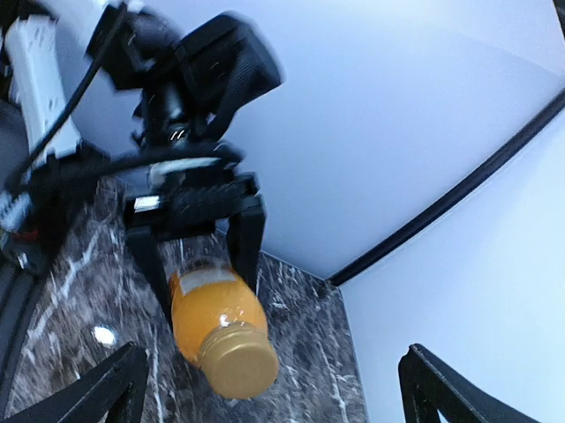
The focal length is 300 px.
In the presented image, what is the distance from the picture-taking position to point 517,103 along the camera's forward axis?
0.532 meters

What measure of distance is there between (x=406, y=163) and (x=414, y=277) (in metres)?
0.299

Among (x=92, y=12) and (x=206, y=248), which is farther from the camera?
(x=206, y=248)

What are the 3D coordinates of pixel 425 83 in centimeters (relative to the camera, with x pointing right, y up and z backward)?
(29.3, 25.1, -50.2)

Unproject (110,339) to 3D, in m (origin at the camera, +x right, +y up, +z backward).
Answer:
(-0.228, -0.178, -0.355)

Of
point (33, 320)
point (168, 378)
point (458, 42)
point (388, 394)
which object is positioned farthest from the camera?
point (388, 394)

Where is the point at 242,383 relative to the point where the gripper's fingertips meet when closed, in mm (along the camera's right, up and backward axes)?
(-17, -37, -45)

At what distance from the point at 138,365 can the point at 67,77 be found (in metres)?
0.587

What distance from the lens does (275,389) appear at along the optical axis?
493 millimetres

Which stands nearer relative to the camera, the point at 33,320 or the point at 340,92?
the point at 33,320

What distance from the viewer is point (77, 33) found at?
0.206 m

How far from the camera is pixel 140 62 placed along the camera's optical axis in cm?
20.2

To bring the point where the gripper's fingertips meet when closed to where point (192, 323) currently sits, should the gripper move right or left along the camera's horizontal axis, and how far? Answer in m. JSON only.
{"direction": "left", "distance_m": 0.047}

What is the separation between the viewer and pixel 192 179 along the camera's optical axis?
19.2cm

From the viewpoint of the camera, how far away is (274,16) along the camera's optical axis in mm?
409

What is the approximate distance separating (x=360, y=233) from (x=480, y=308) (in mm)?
371

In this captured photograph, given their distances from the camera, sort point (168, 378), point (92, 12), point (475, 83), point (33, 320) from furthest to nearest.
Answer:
point (475, 83) > point (168, 378) > point (33, 320) > point (92, 12)

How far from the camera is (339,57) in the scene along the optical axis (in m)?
0.466

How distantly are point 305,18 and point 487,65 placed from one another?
0.400 meters

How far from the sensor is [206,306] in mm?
168

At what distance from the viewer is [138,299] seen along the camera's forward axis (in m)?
0.428

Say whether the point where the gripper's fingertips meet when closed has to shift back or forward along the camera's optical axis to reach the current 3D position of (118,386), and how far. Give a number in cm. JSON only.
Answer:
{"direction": "back", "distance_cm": 2.2}

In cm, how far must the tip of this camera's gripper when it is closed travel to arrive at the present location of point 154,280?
12.0

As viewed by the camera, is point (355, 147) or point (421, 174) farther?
point (421, 174)

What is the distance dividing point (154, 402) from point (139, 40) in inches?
16.82

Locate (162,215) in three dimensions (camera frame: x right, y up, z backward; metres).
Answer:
(-0.074, -0.002, -0.193)

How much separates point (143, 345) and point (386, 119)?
587 millimetres
